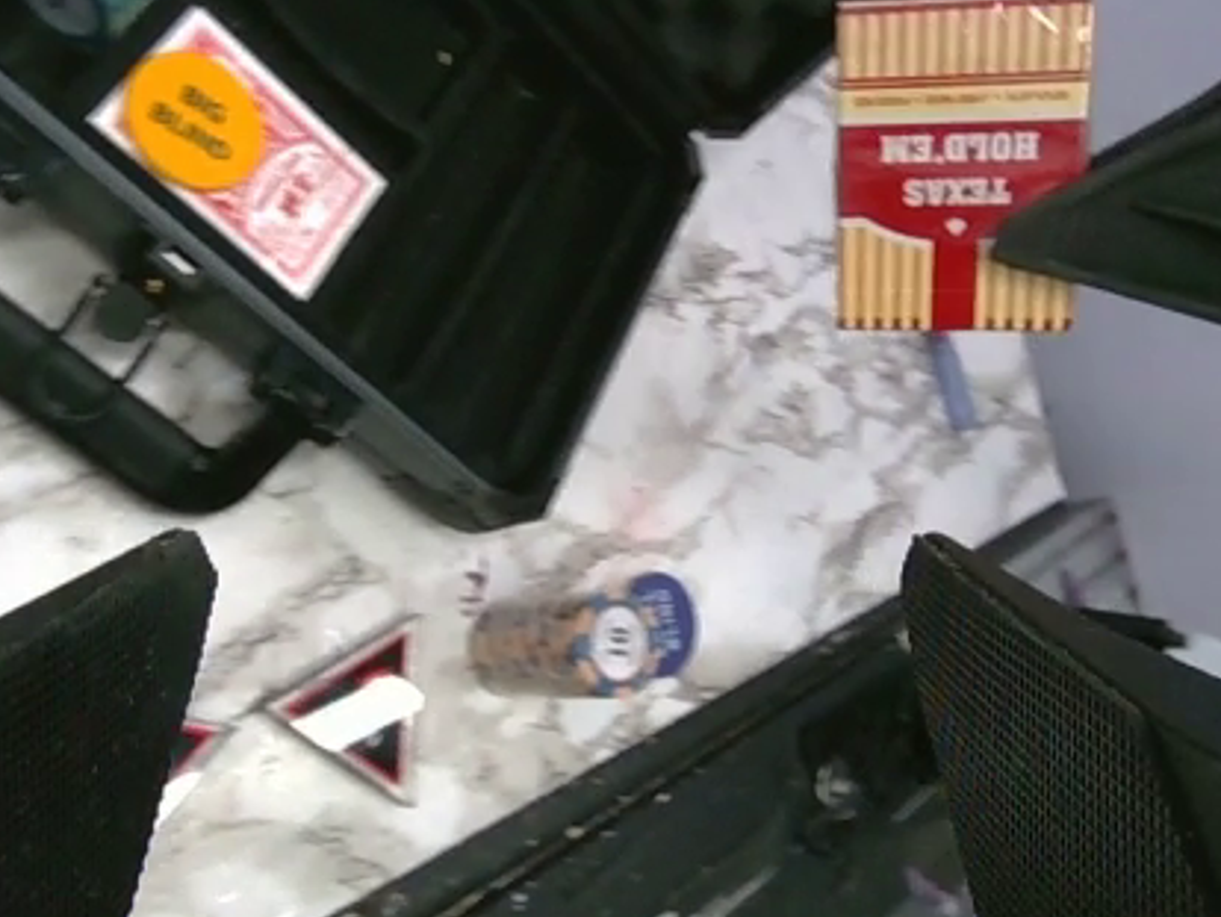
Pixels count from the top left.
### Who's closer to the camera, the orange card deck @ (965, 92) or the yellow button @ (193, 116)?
The orange card deck

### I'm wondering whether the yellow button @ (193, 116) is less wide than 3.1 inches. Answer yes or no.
Yes

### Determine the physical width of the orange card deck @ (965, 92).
2.6 inches

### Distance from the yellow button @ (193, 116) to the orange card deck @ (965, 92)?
9.8 inches

